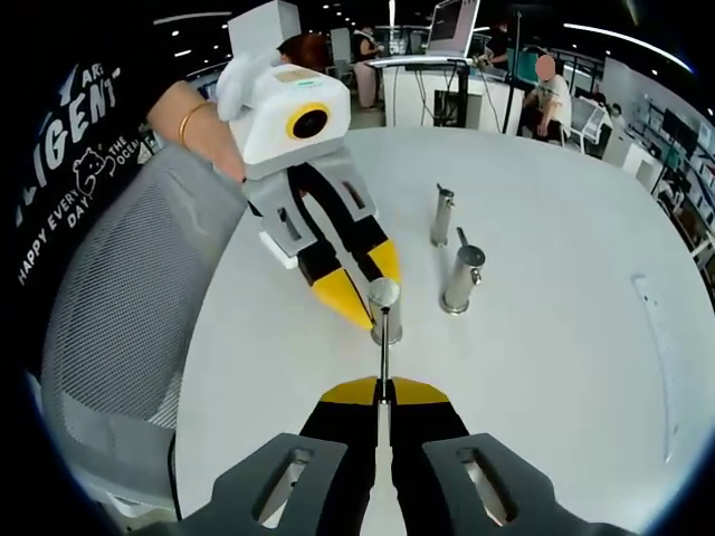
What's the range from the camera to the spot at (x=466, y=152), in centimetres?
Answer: 37.4
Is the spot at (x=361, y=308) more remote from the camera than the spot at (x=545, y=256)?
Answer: no
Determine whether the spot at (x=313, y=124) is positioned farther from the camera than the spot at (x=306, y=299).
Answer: no
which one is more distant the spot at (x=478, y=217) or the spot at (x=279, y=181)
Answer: spot at (x=478, y=217)
